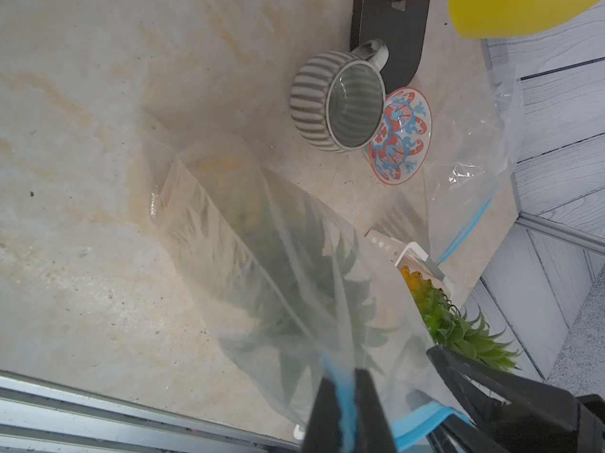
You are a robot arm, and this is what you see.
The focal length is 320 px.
Check whether the striped mug lies right of the TCP.
A) No
B) Yes
B
Is the pineapple near (452, 331) on the gripper's right or left side?
A) right
B) left
A
What's the approach distance from the fingertips to the pineapple near (452, 331)?
A) 11 inches
B) 7 inches
A
The striped mug: still ahead of the fingertips after they advance 6 inches in the direction they face?
A) No
B) Yes
B
